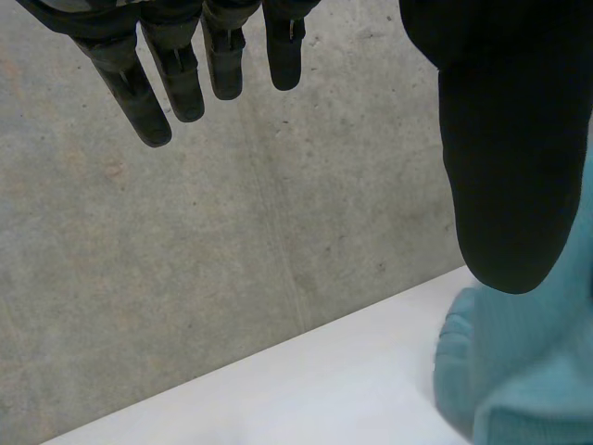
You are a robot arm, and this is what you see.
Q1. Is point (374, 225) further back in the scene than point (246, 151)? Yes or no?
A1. yes

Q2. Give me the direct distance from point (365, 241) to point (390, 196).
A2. 4.6 inches

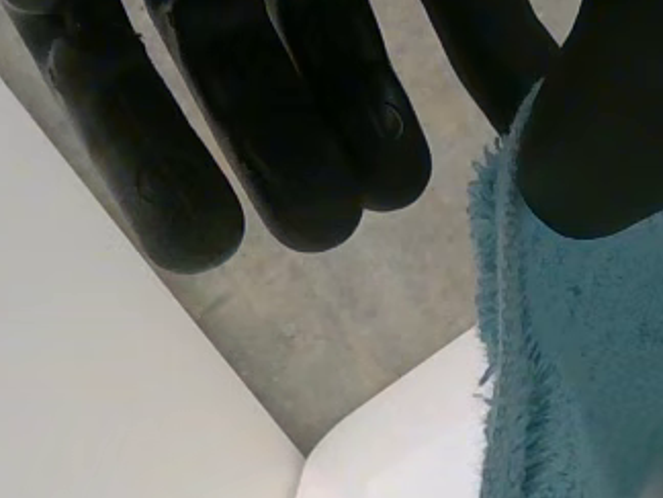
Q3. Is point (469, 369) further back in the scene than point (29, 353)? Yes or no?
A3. yes

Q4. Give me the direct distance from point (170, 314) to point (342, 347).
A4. 5.4 inches

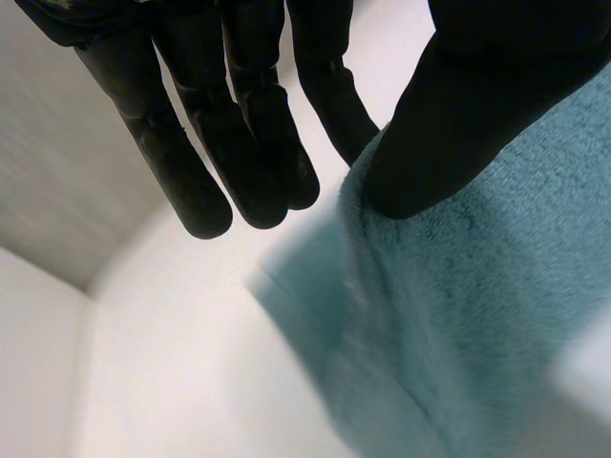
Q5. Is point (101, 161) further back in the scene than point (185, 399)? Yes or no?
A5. yes

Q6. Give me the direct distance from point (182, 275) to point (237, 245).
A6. 3.5 inches

